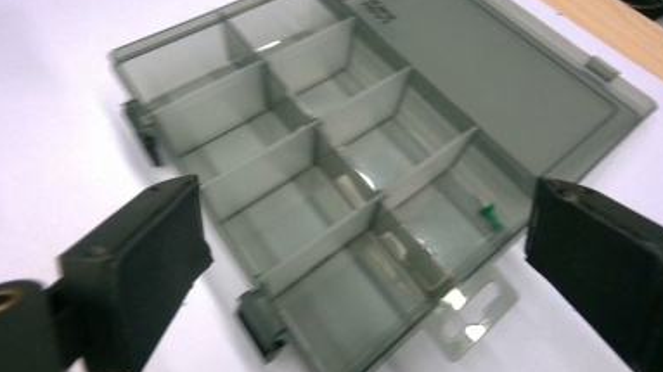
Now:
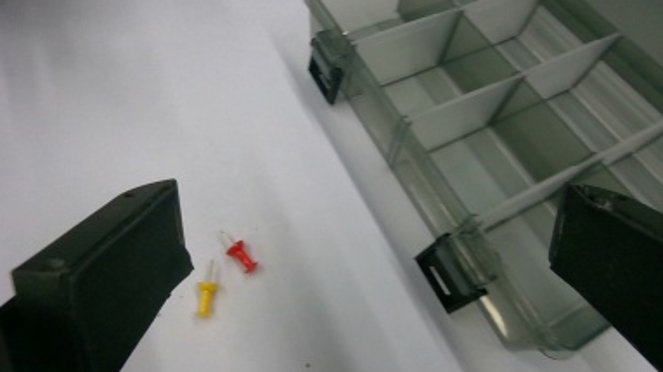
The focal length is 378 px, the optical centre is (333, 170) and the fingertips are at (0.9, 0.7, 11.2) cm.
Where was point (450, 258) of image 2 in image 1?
[254, 315]
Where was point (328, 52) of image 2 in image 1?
[137, 122]
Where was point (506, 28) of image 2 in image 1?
[331, 62]
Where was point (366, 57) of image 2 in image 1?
[167, 126]
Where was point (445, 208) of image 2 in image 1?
[242, 270]
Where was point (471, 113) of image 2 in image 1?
[289, 157]
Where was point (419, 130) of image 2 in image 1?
[219, 193]
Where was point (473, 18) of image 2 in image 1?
[277, 68]
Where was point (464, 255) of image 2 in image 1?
[261, 312]
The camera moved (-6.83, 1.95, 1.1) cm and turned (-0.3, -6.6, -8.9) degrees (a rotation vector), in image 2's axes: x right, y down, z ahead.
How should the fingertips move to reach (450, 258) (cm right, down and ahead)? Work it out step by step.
Same point in image 1: (254, 315)
Lens distortion: small
Without the rotation = (254, 315) rotated by (0.3, 6.6, 8.9) degrees = (278, 300)
Disparity in x = 278 - 450 = -172 px
Pixels from centre = 278 - 333 = -55 px
Depth = (focal length × move right - pixels from centre × move ahead) / disparity = (378 × (-6.83) - (-55) × 1.1) / (-172) = (-2581.74 - (-60.5)) / (-172) = -2521.24 / (-172) = 14.7 cm
Right of the camera = (x - centre x) × depth / focal length = (450 - 333) × 14.7 / 378 = 4.5 cm
Down from the camera = (y - centre y) × depth / focal length = (258 - 170) × 14.7 / 378 = 3.4 cm
Offset = (right, down, depth) - fingertips = (4.5, 3.4, 14.7) - (0.9, 0.7, 11.2) = (3.6, 2.7, 3.5) cm
Between the fingers? no
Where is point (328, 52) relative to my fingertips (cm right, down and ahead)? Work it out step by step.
Same point in image 1: (137, 122)
Lens distortion: small
Without the rotation = (137, 122) rotated by (0.3, 6.6, 8.9) degrees = (198, 97)
Disparity in x = 198 - 328 = -130 px
Pixels from centre = 198 - 333 = -135 px
Depth = (focal length × move right - pixels from centre × move ahead) / disparity = (378 × (-6.83) - (-135) × 1.1) / (-130) = (-2581.74 - (-148.5)) / (-130) = -2433.24 / (-130) = 18.7 cm
Right of the camera = (x - centre x) × depth / focal length = (328 - 333) × 18.7 / 378 = -0.2 cm
Down from the camera = (y - centre y) × depth / focal length = (52 - 170) × 18.7 / 378 = -5.8 cm
Offset = (right, down, depth) - fingertips = (-0.2, -5.8, 18.7) - (0.9, 0.7, 11.2) = (-1.1, -6.5, 7.5) cm
Between the fingers? no
